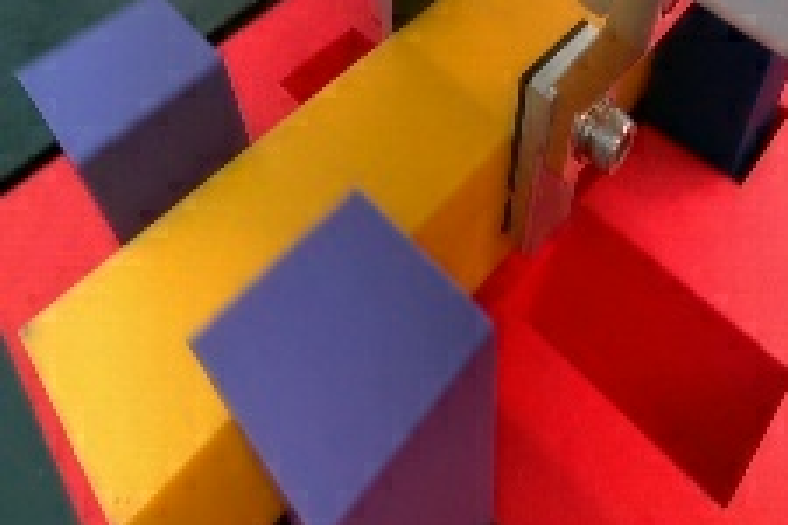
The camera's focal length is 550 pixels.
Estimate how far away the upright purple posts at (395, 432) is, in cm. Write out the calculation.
Actual size: about 3.1 cm
Opposite edges: (278, 490), (495, 384)
Size in the image = sqrt((495 - 278)^2 + (490 - 384)^2) = 242 px
Distance from the camera = focal length * actual size / size in the image = 550 * 3.1 / 242 = 7.0 cm
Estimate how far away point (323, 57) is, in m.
0.202
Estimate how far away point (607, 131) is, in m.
0.104
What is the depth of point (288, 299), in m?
0.074
